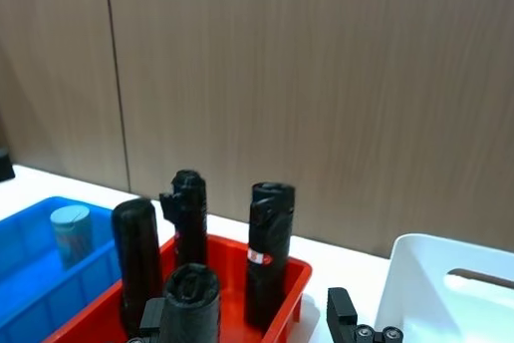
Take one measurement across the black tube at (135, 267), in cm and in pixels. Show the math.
True size ~ 3.6 cm
Opposite edges: (121, 269), (159, 265)
Size in the image = sqrt((159 - 121)**2 + (269 - 265)**2) = 38 px
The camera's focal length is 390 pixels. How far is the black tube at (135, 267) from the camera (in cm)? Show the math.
Depth = focal length * true size / size in the image = 390 * 3.6 / 38 = 36.9 cm
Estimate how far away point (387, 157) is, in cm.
52.6
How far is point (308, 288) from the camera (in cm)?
51.7
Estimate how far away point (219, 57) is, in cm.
57.8
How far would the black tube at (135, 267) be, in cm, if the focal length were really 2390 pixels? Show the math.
Depth = focal length * true size / size in the image = 2390 * 3.6 / 38 = 226.4 cm
